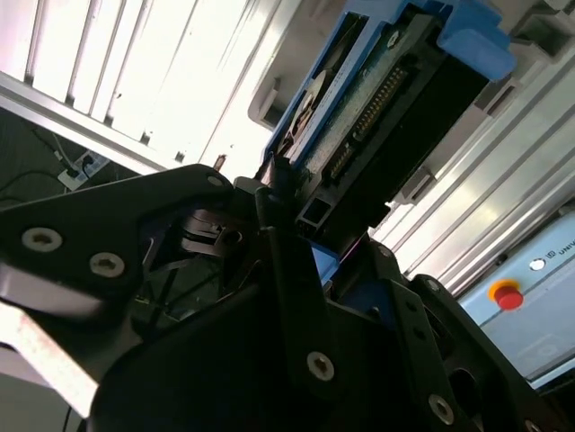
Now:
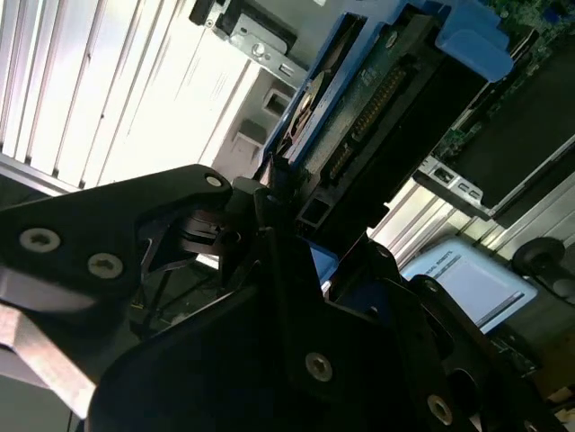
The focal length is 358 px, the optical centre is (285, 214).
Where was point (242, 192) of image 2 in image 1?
on the gripper
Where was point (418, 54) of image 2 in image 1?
on the gripper
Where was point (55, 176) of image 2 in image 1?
[29, 85]
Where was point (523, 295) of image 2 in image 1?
out of view
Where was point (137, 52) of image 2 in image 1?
out of view
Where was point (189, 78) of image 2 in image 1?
out of view
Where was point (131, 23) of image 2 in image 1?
out of view
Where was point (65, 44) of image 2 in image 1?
out of view
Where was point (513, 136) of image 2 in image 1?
out of view
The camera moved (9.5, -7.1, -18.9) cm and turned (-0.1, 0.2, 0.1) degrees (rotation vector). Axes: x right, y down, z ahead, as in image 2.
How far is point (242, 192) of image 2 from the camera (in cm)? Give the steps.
Same point in image 1: it moves with the camera, so can't triangulate
Estimated depth ~ 11.9 cm
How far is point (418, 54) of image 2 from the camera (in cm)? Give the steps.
Same point in image 1: it moves with the camera, so can't triangulate
Estimated depth ~ 9.5 cm
